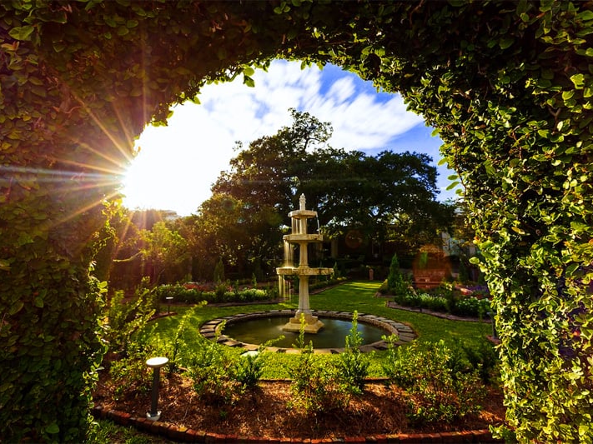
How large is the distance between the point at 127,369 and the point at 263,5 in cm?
438

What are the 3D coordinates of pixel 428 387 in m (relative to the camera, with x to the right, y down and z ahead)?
(1.51, 1.92, 3.55)

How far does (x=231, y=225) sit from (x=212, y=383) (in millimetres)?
16905

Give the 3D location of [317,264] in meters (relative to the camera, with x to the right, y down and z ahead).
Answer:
(1.68, 3.54, 25.19)

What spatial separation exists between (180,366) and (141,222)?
1933cm

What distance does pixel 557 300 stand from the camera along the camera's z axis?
191 centimetres

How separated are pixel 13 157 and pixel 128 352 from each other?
3.29 metres

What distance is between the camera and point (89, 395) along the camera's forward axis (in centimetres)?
219

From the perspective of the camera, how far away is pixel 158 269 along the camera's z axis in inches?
629

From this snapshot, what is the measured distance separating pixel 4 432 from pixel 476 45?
156 inches

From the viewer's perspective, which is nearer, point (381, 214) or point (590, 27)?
point (590, 27)

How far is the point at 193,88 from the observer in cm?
256

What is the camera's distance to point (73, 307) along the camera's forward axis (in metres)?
2.02

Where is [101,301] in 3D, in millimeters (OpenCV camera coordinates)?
(-1563, 641, 2356)

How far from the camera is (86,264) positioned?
2207 millimetres

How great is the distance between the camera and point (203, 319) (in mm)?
9197

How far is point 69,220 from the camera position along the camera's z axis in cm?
201

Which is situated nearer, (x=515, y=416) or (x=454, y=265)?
(x=515, y=416)

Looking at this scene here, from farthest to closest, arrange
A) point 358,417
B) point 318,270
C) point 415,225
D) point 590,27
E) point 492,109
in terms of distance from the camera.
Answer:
point 415,225
point 318,270
point 358,417
point 492,109
point 590,27

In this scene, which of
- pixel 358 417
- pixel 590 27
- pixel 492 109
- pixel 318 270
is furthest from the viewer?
pixel 318 270

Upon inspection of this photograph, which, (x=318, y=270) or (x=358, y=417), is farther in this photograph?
(x=318, y=270)

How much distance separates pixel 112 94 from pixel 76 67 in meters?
0.25

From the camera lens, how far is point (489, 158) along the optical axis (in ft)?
7.59
